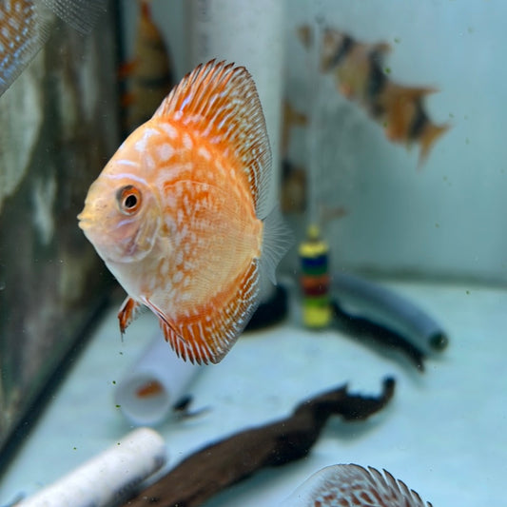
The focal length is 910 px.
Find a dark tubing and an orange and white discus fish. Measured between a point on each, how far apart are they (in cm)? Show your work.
Dark tubing: at (392, 309), depth ≈ 90.7 cm
Orange and white discus fish: at (192, 211), depth ≈ 41.6 cm
Gap in the image plane ≈ 18.2 cm
Depth gap = 90.7 − 41.6 = 49.1 cm
Distance = √(gap in the image plane² + depth gap²) = √(18.2² + 49.1²) = 52.4 cm
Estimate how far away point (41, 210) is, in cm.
68.4
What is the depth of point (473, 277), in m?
1.000
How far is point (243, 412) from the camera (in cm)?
71.6
